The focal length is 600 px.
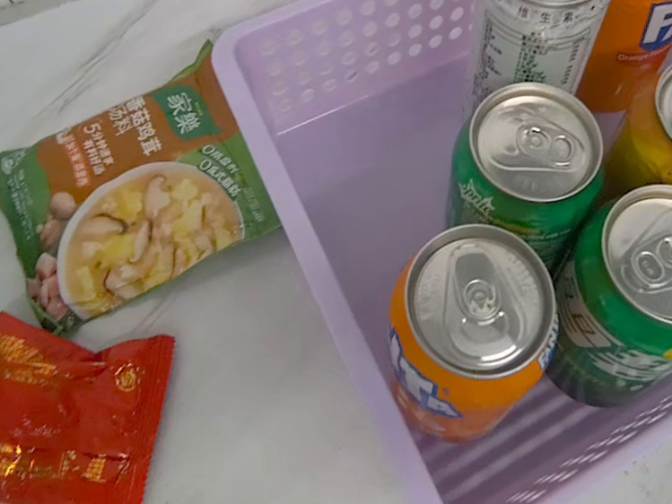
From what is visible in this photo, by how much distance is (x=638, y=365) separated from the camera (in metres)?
0.224

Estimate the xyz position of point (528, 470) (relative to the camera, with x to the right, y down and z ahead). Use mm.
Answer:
(96, 99, 294)

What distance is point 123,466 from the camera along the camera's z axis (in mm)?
305

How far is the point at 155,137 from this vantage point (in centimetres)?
36.3

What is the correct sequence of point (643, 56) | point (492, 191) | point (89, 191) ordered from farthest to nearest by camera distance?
point (89, 191), point (643, 56), point (492, 191)

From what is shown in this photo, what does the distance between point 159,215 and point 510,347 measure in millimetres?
221

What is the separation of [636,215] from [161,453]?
24.3 centimetres

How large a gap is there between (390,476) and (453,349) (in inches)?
4.68

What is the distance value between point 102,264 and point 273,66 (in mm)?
135

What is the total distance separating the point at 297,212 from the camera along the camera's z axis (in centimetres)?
26.4

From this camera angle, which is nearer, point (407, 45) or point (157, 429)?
point (157, 429)

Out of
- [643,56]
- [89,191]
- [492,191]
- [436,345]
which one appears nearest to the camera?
[436,345]

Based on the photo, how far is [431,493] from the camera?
0.221 meters

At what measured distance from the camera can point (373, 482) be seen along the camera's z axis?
11.81 inches

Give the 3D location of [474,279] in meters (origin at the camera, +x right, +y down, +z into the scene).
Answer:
(0.050, 0.009, 0.212)

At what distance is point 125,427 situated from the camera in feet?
1.015

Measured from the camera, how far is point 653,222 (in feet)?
0.701

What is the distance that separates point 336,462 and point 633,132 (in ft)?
0.656

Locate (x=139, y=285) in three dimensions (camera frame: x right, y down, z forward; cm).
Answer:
(-10.2, 1.6, 33.9)

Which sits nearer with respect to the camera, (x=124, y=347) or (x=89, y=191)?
(x=124, y=347)

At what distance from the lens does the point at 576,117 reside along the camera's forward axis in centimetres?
23.0

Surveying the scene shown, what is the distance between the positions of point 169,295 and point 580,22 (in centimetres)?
24.3

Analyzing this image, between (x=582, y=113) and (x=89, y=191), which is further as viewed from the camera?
(x=89, y=191)
